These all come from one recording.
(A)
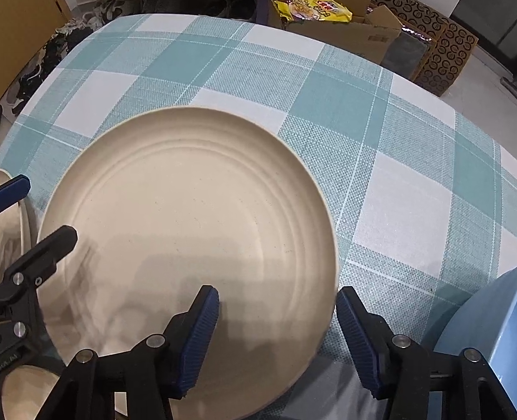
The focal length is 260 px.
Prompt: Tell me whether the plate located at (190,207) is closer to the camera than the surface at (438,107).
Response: Yep.

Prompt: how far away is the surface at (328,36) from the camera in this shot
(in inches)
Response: 19.3 inches.

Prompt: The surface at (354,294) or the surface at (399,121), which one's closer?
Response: The surface at (354,294).

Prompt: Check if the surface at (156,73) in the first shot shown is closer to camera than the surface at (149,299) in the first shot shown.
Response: Nope.

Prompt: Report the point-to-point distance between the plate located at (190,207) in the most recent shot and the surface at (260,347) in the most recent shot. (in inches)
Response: 3.7 inches.

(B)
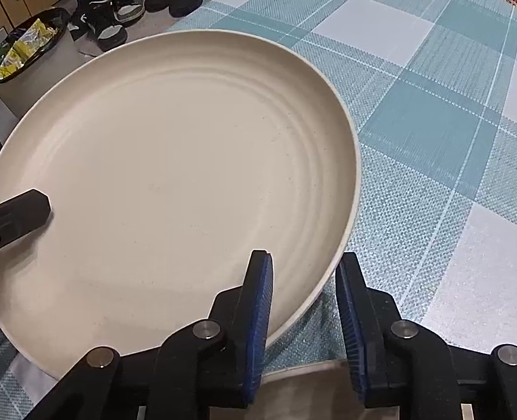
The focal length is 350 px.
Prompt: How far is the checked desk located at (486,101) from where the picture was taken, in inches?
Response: 7.5 inches.

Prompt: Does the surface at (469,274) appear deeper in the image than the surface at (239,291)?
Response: Yep.

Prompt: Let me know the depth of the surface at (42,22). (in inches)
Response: 25.9 inches.

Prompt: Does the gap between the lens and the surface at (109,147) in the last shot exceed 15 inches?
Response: Nope.

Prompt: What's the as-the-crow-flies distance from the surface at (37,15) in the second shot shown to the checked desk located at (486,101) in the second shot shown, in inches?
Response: 37.4 inches.

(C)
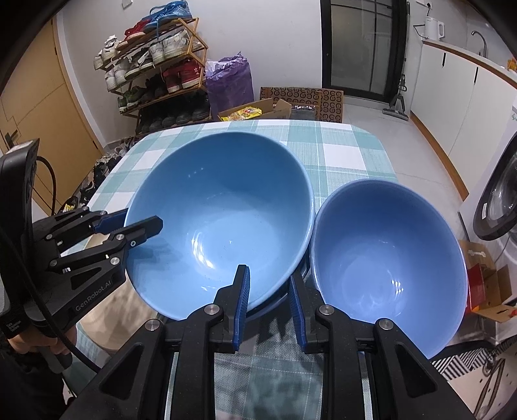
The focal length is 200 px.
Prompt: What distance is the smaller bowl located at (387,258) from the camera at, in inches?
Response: 7.8 inches.

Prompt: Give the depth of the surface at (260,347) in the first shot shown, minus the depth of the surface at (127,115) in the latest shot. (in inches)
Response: -33.8 inches.

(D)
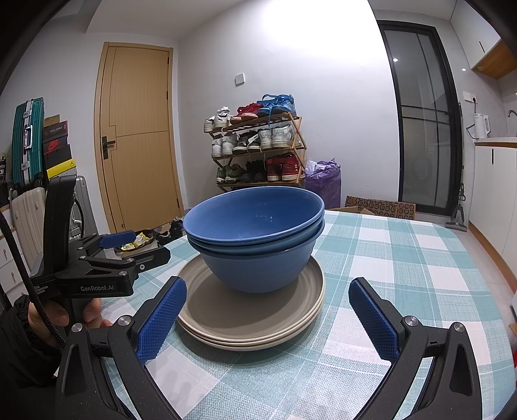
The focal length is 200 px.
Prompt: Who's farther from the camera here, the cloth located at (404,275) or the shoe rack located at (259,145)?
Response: The shoe rack.

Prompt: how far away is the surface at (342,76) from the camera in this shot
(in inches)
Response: 39.0 inches.

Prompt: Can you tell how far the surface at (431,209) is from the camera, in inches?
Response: 57.3 inches.

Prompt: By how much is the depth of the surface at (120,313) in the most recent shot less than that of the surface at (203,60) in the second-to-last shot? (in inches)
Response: 22.4 inches.

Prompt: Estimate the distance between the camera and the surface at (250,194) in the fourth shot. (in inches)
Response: 12.4 inches.

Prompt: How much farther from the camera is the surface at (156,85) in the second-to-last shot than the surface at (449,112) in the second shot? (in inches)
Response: 25.5 inches.

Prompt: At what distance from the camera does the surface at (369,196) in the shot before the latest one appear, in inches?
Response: 7.2 inches.

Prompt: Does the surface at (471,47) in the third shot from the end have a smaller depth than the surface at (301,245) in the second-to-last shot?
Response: Nope.

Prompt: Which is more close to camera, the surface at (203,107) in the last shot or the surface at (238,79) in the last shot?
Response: The surface at (238,79) in the last shot.

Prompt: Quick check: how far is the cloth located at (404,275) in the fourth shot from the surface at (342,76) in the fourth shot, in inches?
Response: 52.4 inches.

